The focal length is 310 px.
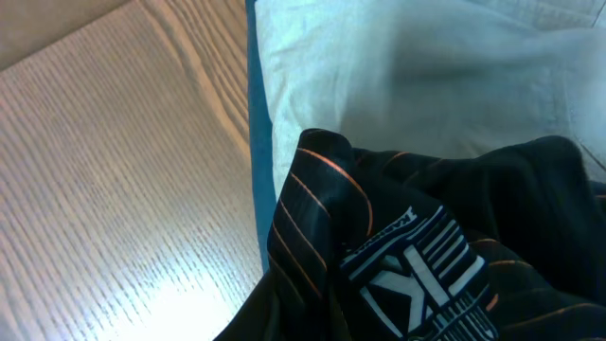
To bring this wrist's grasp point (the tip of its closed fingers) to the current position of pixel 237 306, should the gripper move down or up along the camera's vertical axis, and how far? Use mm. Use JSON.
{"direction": "down", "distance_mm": 57}

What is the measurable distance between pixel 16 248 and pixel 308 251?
0.228 metres

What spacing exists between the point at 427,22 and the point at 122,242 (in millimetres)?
243

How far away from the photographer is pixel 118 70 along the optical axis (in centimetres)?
22.2

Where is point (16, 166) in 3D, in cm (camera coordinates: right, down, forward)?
(-19.7, -0.3, 20.7)

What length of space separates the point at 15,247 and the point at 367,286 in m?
0.240

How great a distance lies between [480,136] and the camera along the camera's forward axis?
19.0cm

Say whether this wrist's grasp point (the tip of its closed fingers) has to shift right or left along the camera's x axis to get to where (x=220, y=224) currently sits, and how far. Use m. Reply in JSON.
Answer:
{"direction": "left", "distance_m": 0.059}

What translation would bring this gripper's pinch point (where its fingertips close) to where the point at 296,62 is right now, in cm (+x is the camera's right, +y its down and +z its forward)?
(-0.4, -9.3, 7.3)

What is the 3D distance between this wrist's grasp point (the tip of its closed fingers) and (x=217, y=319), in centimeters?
14.0

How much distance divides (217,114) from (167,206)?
7.4cm

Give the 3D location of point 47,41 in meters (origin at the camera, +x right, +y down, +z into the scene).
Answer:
(-0.187, -0.094, 0.221)

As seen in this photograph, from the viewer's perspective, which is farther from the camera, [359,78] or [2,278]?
[2,278]

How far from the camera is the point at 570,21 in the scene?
193 millimetres

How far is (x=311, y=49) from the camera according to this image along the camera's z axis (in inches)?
6.68

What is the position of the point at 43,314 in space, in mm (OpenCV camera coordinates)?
(-172, 94, 200)

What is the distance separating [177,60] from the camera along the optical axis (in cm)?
22.5

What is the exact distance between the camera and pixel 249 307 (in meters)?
0.066

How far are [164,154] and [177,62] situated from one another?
0.227 feet

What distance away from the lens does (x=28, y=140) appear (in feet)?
0.690

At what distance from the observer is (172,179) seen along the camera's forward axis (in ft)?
0.711

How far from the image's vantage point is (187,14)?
0.752ft

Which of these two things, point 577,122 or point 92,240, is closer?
point 577,122

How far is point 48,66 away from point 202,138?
0.397 feet

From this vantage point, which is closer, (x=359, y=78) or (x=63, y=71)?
(x=359, y=78)
